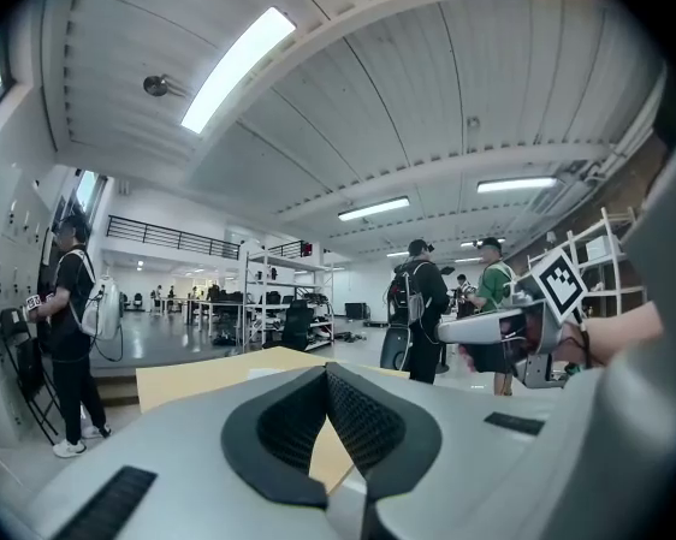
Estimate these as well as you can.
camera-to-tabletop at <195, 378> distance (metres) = 0.61
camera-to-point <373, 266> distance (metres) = 5.84
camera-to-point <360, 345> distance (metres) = 4.01
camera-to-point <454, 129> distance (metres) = 1.50
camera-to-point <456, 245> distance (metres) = 4.99
